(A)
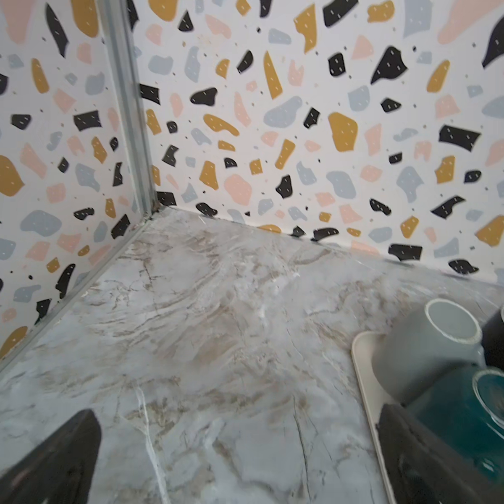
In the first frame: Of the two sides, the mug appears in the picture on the right.
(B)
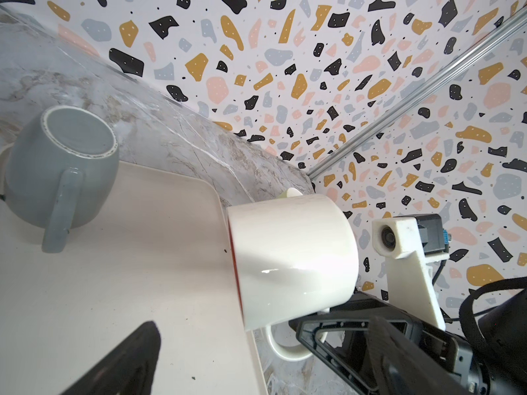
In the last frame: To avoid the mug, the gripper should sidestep right.
